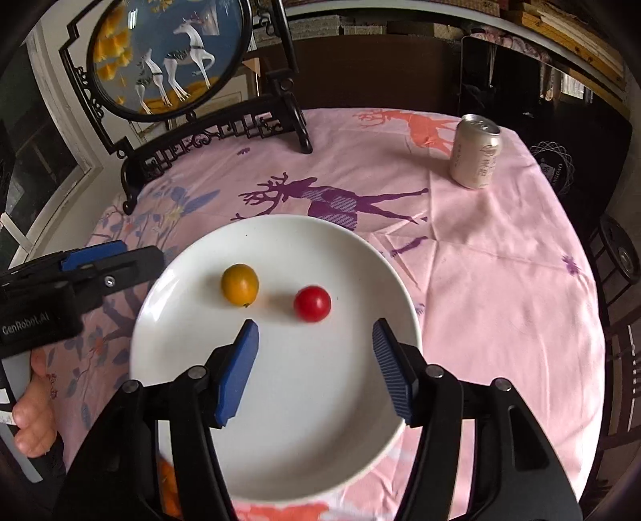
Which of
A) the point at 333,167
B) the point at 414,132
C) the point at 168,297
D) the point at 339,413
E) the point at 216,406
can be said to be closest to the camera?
the point at 216,406

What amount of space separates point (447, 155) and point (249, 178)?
0.309m

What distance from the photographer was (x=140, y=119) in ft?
0.997

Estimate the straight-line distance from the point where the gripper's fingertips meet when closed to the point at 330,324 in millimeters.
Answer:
74

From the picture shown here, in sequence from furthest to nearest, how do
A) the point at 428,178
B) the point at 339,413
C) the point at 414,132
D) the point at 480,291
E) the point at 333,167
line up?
the point at 414,132
the point at 333,167
the point at 428,178
the point at 480,291
the point at 339,413

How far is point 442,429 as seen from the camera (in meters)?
0.048

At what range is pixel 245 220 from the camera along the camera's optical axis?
24.5cm

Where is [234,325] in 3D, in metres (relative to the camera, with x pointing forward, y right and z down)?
(0.213, -0.076, 0.058)

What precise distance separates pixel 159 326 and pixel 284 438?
0.163 meters

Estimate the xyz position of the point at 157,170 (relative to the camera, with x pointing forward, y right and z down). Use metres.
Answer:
(0.411, -0.334, -0.191)

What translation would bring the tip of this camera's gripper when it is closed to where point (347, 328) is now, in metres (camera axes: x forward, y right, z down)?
(0.067, 0.023, 0.018)

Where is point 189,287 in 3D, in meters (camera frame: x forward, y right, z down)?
(0.233, -0.134, 0.027)

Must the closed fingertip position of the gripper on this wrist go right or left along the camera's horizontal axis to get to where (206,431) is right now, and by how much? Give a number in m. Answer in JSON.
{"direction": "left", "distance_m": 0.031}

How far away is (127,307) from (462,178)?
18.74 inches

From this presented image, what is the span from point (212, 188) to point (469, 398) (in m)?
0.396

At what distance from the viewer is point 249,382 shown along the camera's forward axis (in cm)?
18.3

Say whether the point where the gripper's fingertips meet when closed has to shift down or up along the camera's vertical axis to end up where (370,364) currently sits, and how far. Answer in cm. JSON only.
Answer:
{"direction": "down", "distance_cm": 4.2}

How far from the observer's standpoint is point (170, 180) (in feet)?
1.313

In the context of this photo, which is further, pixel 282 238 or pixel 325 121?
pixel 325 121

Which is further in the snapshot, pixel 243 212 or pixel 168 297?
pixel 243 212

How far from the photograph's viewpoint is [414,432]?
0.144 m

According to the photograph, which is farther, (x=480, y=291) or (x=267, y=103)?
(x=267, y=103)

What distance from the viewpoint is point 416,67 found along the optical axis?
655mm

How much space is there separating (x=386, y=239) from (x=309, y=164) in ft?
0.601

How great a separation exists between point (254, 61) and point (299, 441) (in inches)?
49.43

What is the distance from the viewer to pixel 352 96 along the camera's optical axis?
84.4 cm

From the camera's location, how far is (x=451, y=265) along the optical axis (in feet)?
0.696
